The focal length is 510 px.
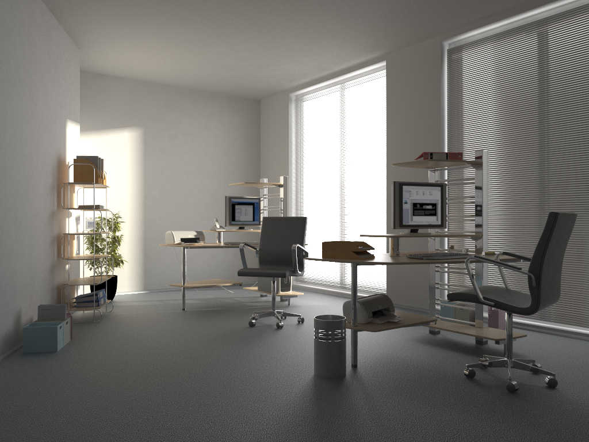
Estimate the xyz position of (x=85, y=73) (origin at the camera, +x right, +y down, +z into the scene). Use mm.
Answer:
(-2763, -1955, 6759)

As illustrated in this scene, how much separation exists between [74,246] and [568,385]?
4.71 meters

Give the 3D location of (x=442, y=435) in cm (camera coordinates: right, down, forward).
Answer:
(68, 99, 236)

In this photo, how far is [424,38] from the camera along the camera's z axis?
5577 millimetres

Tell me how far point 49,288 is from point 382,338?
10.2ft

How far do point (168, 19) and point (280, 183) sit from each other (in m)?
2.28

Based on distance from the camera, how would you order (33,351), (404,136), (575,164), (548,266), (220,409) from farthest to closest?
(404,136) > (575,164) > (33,351) > (548,266) > (220,409)

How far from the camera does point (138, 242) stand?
7.17 meters

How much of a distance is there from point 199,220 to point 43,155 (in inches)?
128

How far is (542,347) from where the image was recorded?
4005 mm

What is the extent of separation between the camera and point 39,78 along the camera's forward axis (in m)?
4.55

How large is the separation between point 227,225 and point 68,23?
2.73 metres

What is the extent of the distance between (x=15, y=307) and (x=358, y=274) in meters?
4.11

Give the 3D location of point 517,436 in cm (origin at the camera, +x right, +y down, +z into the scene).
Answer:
(103, 99, 235)

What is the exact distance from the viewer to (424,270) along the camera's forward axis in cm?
565

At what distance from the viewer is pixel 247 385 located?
10.1 feet

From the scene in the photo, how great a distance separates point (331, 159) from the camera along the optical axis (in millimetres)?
7209

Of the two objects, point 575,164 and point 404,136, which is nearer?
point 575,164

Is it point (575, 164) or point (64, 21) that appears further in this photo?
point (64, 21)

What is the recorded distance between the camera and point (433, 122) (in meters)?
5.54

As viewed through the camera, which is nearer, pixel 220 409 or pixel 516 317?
pixel 220 409

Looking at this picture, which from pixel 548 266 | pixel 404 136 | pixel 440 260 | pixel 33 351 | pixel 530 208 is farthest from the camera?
pixel 404 136

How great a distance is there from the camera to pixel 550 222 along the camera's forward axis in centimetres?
285
